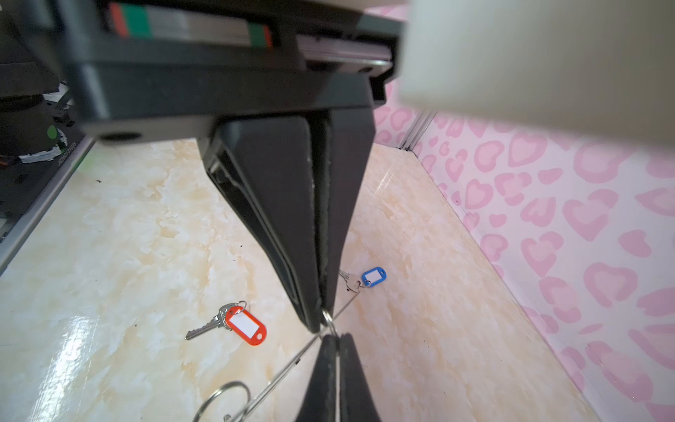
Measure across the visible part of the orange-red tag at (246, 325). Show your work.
Actual size ≈ 4.9 cm
Edge pixels: (228, 310), (263, 340)
Apparent size = √((263 - 228)² + (340 - 310)²) = 46 px
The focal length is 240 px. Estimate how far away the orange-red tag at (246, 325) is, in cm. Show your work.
Depth = focal length · actual size / apparent size = 240 · 4.9 / 46 = 25.6 cm
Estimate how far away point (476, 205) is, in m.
0.583
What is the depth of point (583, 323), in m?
0.399
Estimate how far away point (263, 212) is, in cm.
6.6
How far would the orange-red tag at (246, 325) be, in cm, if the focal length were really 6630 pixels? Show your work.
Depth = focal length · actual size / apparent size = 6630 · 4.9 / 46 = 706.2 cm
